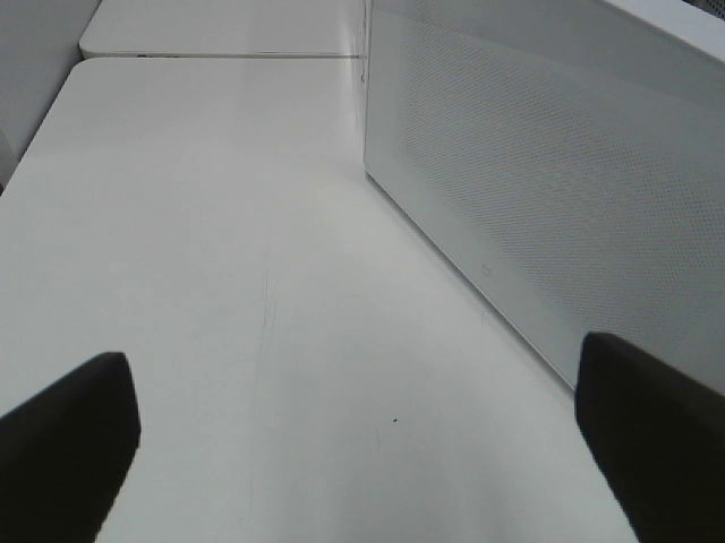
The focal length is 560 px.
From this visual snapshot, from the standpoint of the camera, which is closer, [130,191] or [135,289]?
[135,289]

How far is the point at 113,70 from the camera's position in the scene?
68.5 centimetres

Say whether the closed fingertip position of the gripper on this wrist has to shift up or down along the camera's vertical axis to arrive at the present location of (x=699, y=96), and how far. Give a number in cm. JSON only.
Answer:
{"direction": "up", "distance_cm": 9.6}

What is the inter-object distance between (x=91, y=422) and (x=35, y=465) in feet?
0.051

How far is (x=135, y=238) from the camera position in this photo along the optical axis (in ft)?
1.618

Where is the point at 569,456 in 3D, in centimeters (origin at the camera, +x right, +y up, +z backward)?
(13.5, -13.6, -36.5)

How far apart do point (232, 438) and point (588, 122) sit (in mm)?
289

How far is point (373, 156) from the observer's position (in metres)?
0.523

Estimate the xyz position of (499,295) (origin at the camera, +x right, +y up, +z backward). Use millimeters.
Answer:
(108, -38, -436)

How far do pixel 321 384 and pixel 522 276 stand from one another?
0.533 ft

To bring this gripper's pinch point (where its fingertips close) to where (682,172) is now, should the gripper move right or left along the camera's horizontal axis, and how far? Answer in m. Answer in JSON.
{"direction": "right", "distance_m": 0.149}

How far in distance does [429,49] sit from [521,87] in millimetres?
88

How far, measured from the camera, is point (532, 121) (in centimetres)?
33.1

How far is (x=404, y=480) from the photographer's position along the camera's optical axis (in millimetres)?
353

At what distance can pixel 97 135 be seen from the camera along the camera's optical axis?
59.6cm

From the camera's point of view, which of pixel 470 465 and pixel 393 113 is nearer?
pixel 470 465

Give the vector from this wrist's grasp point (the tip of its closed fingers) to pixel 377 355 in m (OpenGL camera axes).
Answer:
(0.013, -0.049, -0.294)

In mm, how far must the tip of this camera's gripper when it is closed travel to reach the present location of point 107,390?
50

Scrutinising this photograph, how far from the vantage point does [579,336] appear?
14.47 inches

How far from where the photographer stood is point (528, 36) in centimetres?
31.1

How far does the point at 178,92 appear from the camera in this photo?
655 mm

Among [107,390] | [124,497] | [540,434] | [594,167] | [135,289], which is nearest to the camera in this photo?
[107,390]

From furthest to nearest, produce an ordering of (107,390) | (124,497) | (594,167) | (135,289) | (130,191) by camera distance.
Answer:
(130,191) → (135,289) → (124,497) → (594,167) → (107,390)

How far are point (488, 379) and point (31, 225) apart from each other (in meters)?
0.414

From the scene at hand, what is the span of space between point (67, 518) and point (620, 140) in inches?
11.02

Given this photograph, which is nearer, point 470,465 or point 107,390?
point 107,390

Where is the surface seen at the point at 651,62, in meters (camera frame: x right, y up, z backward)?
(0.131, 0.083, -0.254)
